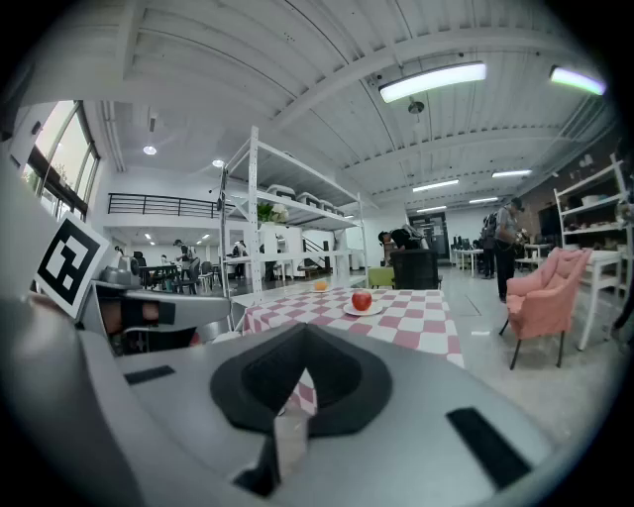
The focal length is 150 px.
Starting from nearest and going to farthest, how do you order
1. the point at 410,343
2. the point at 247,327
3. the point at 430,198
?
the point at 410,343 → the point at 247,327 → the point at 430,198

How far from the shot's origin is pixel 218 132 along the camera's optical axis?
1841mm

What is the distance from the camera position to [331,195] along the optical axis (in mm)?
2087

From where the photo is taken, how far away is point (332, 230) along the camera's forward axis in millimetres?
2628

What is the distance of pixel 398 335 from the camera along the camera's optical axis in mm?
345

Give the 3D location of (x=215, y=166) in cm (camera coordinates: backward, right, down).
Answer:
(-291.7, -230.9, -203.9)

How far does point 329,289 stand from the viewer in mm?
964

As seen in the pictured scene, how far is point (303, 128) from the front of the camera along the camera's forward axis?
1883 millimetres

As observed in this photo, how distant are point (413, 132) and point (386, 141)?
1.632 ft

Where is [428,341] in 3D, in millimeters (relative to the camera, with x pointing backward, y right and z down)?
(-285, 287, 220)

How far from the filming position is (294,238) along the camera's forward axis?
4.894m

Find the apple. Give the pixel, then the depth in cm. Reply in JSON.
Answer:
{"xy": [362, 298], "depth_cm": 53.6}

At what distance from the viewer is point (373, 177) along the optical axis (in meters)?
3.519

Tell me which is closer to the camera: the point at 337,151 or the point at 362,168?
the point at 337,151

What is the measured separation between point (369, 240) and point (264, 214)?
5.218 m

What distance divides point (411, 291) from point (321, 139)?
2.591 metres

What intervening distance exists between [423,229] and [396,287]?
463.0cm

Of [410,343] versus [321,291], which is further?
[321,291]
